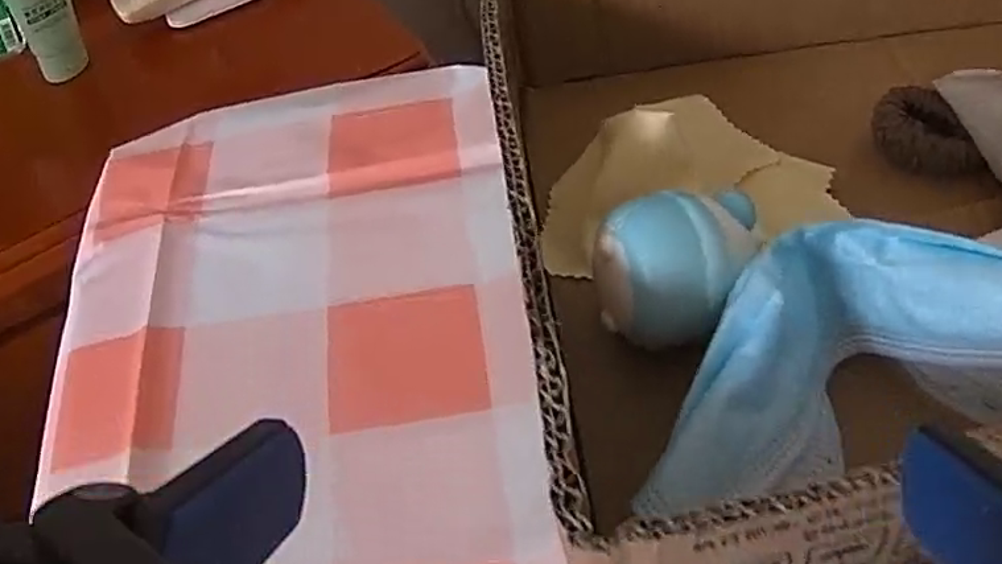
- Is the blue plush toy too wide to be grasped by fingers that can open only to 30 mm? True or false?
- True.
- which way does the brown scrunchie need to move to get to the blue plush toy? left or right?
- Left.
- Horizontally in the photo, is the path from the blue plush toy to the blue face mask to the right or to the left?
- Right.
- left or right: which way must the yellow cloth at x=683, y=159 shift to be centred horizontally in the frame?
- Left.
